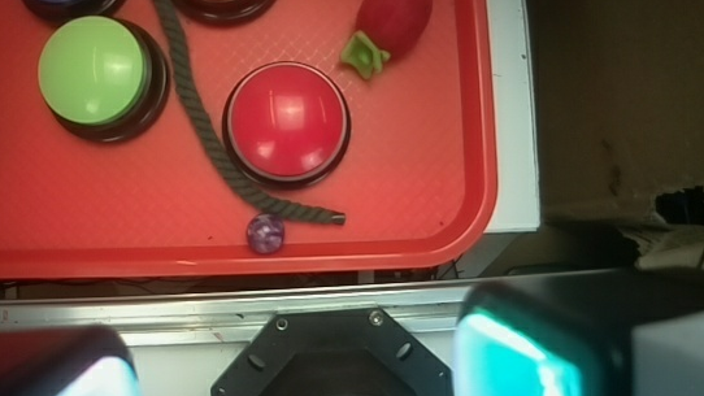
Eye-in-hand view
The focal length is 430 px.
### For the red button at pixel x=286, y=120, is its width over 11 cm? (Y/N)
N

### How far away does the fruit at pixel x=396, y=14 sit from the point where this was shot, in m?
The camera is 0.269 m from the fruit at pixel x=396, y=14.

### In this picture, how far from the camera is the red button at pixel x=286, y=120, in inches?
10.5 in, roughly.

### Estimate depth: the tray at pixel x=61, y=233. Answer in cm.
It's about 29.1 cm away.

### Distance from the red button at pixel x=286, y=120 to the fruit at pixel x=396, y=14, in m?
They're about 0.097 m apart.

